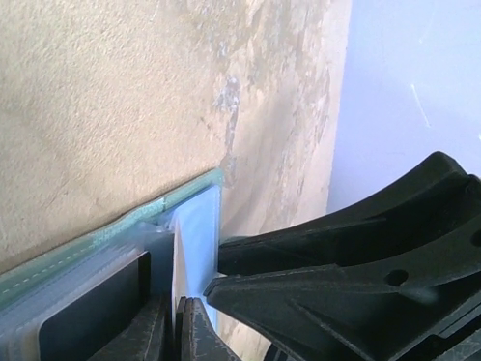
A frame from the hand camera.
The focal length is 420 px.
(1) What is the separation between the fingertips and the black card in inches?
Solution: 1.5 in
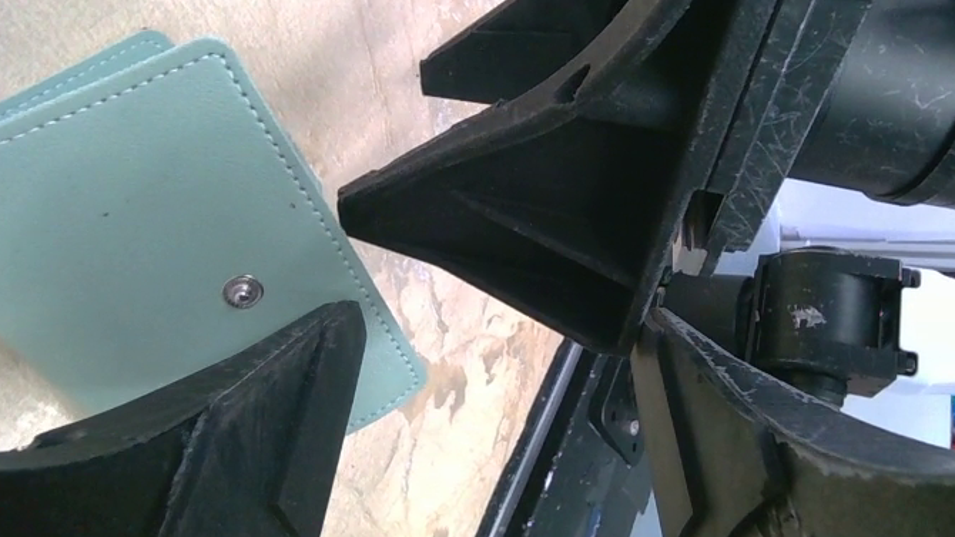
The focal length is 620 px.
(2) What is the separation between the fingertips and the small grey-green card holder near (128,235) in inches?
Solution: 3.2 in
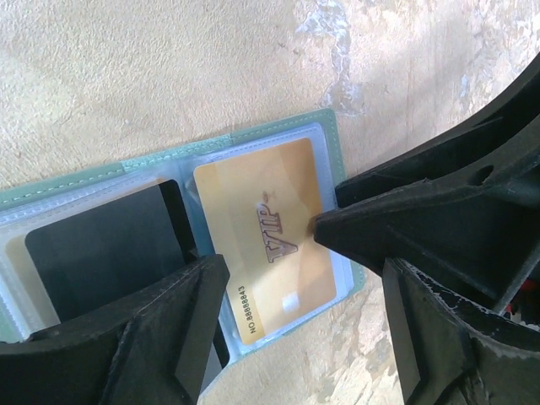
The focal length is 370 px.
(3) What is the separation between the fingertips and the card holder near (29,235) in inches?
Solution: 3.8 in
